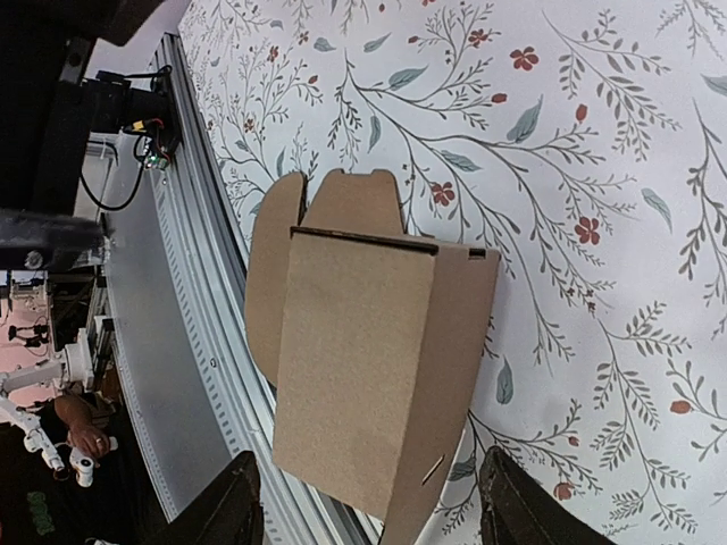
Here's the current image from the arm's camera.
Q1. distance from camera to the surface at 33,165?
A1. The surface at 33,165 sits about 0.101 metres away.

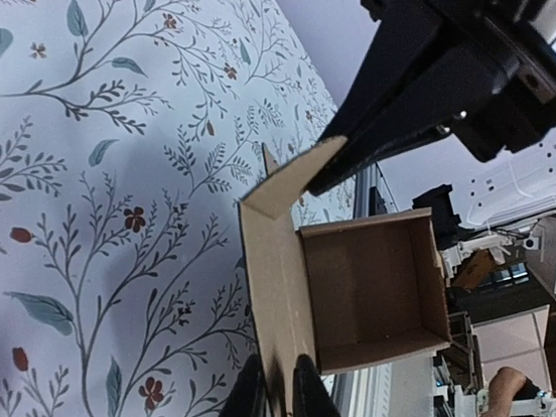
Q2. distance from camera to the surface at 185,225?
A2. The surface at 185,225 sits about 0.197 metres away.

